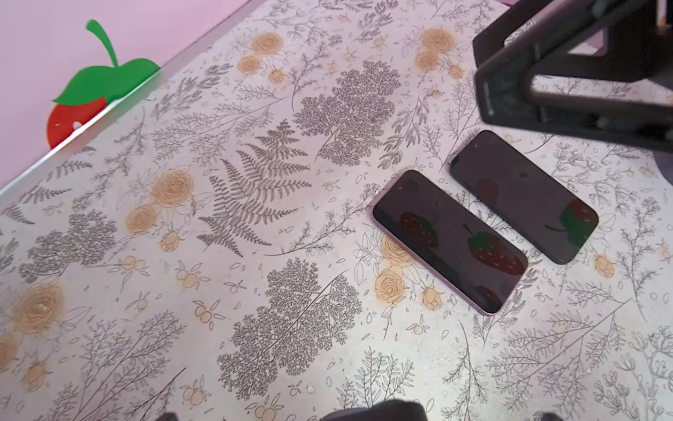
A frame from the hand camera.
Tell which is farther away: point 398,153 or point 154,405.
point 398,153
Depth of point 402,47 from the viewer? Report lengths in cm. Digits only.
44.4
How far away from the viewer does point 355,257 sit? Report lengths in cm. Digits only.
33.0
Tell me which of point 90,204 and point 188,310 sits nearer to the lens.
point 188,310
what depth is point 563,166 at
Report lengths in cm. Digits only.
36.2
